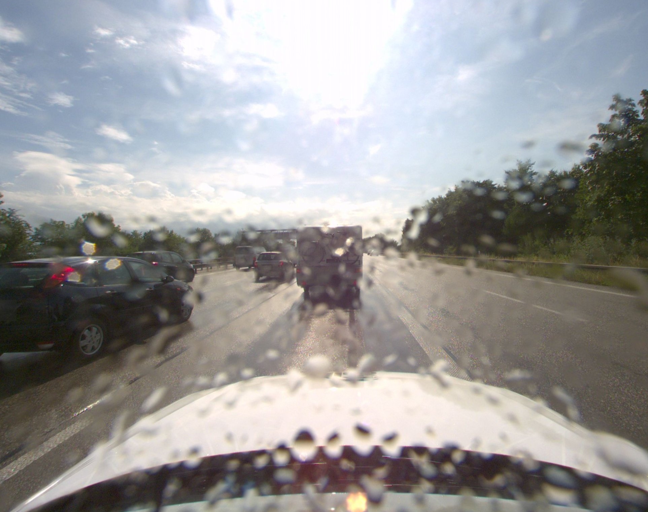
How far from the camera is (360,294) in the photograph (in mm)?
10463

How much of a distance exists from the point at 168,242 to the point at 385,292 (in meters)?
62.1

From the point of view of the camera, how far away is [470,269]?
2338 centimetres

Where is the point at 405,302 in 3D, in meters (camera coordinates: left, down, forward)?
(-2.36, 1.31, 9.18)

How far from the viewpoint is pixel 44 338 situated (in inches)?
166

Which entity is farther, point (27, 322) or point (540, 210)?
point (540, 210)

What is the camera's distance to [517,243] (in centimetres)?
2706

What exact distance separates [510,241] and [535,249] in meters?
3.85

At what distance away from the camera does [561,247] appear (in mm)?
21130

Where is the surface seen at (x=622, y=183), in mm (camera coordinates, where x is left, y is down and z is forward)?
(-13532, -3226, 13761)

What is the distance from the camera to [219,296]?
11273 millimetres

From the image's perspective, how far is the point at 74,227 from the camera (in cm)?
5063

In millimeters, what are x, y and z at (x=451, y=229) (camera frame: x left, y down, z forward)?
(-18044, -3622, 44584)

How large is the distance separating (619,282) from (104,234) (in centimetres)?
5723

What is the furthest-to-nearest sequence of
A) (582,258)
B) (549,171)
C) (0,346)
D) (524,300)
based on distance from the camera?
(549,171) > (582,258) > (524,300) > (0,346)

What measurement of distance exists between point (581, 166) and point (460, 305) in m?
12.1

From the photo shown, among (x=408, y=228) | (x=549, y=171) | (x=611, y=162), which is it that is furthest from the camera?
(x=408, y=228)

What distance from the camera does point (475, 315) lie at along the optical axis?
23.3 ft

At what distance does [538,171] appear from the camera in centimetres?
3010

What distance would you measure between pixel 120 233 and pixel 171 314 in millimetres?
60666

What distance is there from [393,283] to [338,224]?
5.12 meters

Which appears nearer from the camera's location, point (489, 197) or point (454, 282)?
point (454, 282)

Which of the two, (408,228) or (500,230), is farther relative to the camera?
(408,228)
